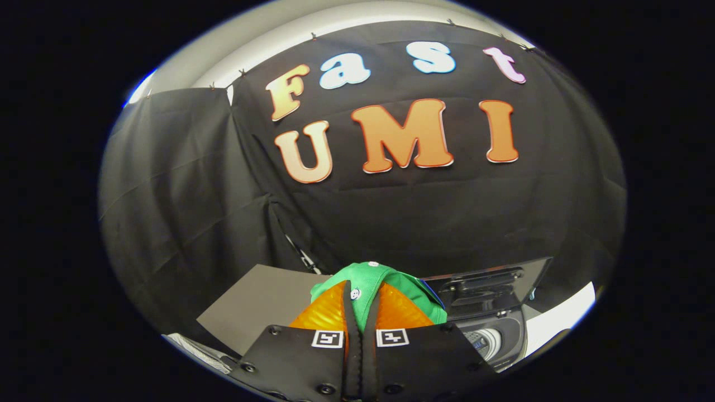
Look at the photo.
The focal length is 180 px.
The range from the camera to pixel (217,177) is 0.665 meters.
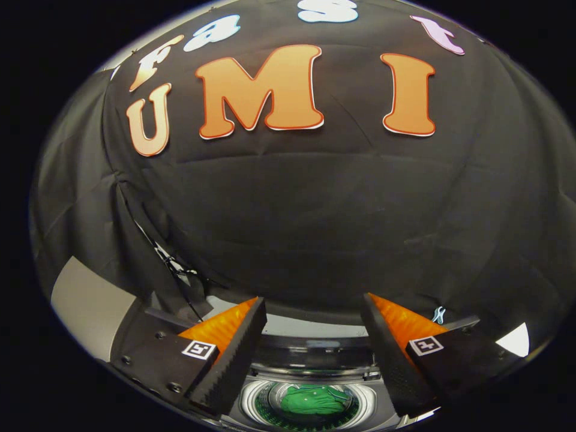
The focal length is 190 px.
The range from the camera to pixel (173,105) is 0.478 meters.
